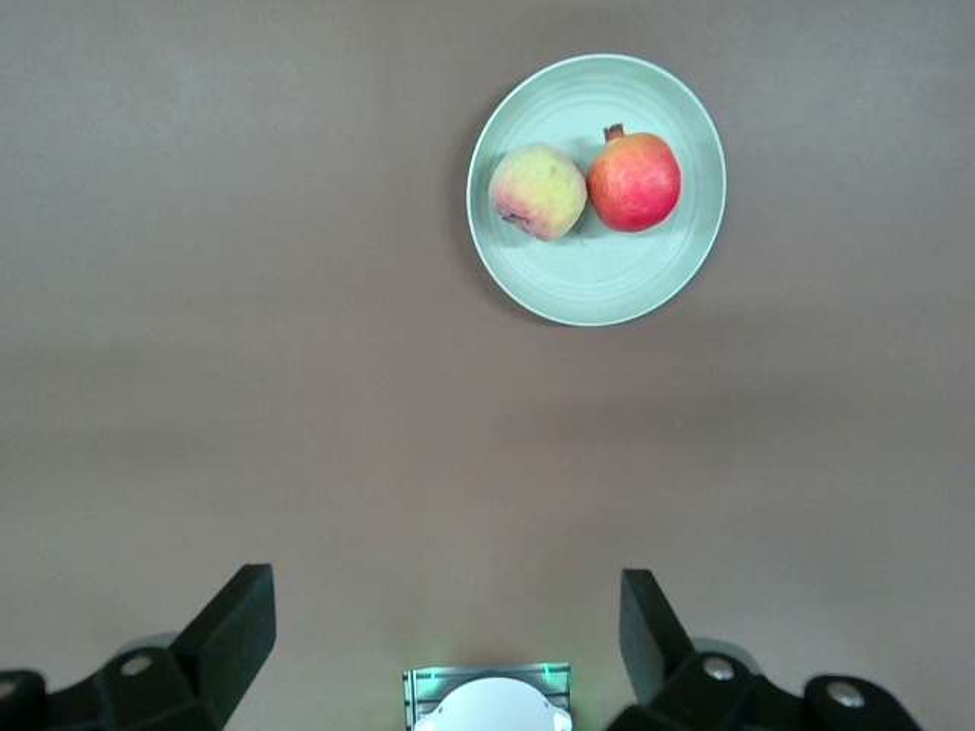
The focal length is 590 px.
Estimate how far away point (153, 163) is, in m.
0.50
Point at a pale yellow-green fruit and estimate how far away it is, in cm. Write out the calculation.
Position in the image: (537, 189)
Edge pixels: (499, 165), (579, 212)
Apparent size = √((579 − 499)² + (212 − 165)²) = 93 px
Physical size ≈ 7.4 cm
Distance = focal length × physical size ÷ apparent size = 590 × 7.4 ÷ 93 = 46.9 cm
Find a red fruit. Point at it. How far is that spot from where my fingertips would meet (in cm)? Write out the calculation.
Where the fingertips would meet: pixel (452, 582), depth ≈ 16.4 cm
Red fruit: pixel (634, 175), depth ≈ 45.8 cm
Ahead = object depth − fingertip depth = 45.8 − 16.4 = 29.4 cm
Right of the fingertips ≈ 12.2 cm
Down from the fingertips ≈ -20.9 cm
Straight-line distance = √(ahead² + right² + down²) = √(29.4² + 12.2² + (-20.9)²) = 38.1 cm
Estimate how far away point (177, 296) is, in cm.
53.5
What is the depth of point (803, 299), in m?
0.56
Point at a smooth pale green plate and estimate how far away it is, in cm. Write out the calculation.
Position in the image: (597, 274)
Edge pixels: (596, 55), (596, 325)
Apparent size = 325 − 55 = 270 px
Physical size ≈ 22.4 cm
Distance = focal length × physical size ÷ apparent size = 590 × 22.4 ÷ 270 = 48.9 cm
